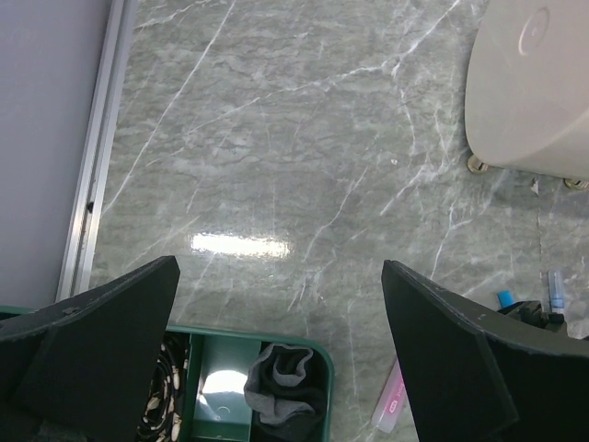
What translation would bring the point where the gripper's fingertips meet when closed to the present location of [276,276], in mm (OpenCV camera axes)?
(-12, 40, 244)

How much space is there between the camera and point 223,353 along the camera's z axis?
0.373 meters

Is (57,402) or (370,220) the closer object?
(57,402)

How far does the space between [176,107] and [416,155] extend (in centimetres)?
28.7

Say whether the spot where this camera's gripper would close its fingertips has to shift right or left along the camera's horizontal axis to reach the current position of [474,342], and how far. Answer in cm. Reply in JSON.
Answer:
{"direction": "right", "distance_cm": 4.3}

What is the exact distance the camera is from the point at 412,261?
0.407 metres

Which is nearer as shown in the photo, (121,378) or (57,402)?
(57,402)

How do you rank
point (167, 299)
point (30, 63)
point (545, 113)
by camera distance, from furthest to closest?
point (30, 63), point (545, 113), point (167, 299)

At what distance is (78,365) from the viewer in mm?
81

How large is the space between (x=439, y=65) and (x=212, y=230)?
0.346 m

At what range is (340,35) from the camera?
44.6 centimetres

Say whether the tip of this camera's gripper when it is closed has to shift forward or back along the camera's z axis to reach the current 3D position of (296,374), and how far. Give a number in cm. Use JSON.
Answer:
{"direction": "forward", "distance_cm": 15.5}

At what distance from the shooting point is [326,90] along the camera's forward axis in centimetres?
43.3

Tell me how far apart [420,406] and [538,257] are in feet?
1.317

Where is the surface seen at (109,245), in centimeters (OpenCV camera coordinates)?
(-19.7, 2.4, 38.6)

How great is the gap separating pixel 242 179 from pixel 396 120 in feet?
0.649

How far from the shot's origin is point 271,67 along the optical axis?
17.02 inches

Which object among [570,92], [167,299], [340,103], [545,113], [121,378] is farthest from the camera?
[340,103]

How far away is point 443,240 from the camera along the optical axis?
1.356 ft

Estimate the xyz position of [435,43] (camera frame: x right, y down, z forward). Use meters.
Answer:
(0.181, -0.228, 0.454)

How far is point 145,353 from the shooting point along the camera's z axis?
0.385ft

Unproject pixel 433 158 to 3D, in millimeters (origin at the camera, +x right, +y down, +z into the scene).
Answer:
(167, -77, 429)

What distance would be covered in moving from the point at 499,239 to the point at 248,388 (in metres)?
0.326

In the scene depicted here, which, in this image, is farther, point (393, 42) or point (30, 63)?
point (393, 42)

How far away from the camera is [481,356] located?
0.071 m

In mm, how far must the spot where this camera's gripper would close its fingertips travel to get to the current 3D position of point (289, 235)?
252

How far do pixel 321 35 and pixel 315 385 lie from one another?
396 millimetres
